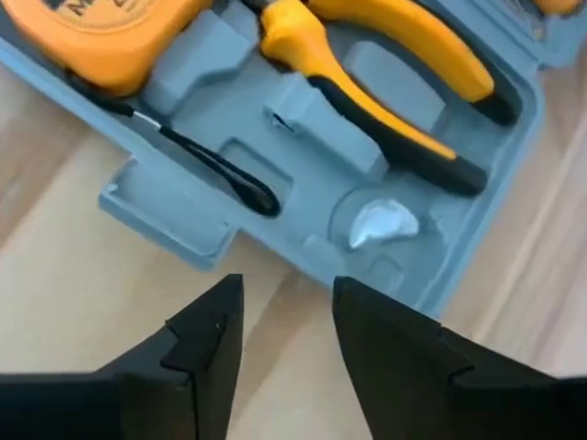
camera-to-yellow tape measure at (99, 38) distance: 11.5 centimeters
depth reading for the surface at (583, 103): 21.8 centimeters
greater camera distance (the surface at (239, 213), the surface at (580, 335)): the surface at (580, 335)
farthest of the surface at (28, 172) and the surface at (355, 408): the surface at (355, 408)
point-to-point distance the yellow tape measure at (99, 38)–the surface at (583, 103): 23.3 centimeters
the surface at (75, 254) distance from viewpoint: 13.9 centimeters
distance the surface at (75, 254) to the surface at (580, 335): 23.6 centimeters
